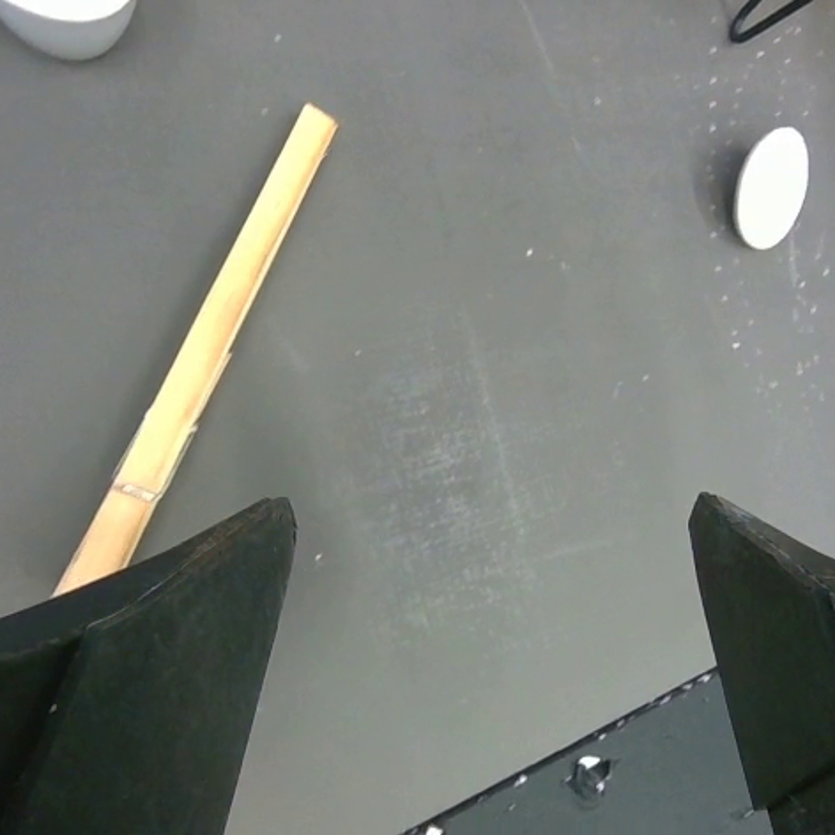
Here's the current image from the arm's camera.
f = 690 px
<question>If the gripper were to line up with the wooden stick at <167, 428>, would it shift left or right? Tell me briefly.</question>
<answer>The wooden stick at <167, 428> lies to the gripper's left.</answer>
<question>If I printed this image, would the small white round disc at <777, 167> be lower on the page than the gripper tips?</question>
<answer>No.</answer>
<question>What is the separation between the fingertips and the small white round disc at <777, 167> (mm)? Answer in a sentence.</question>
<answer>The small white round disc at <777, 167> lies roughly 250 mm from the fingertips.</answer>
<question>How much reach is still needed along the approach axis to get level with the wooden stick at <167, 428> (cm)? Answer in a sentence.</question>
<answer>Along the tool axis, the wooden stick at <167, 428> sits beyond the tool tip by 4.7 cm.</answer>
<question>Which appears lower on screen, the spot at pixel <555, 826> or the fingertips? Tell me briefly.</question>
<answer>In the shot, the spot at pixel <555, 826> appears lower than the fingertips.</answer>
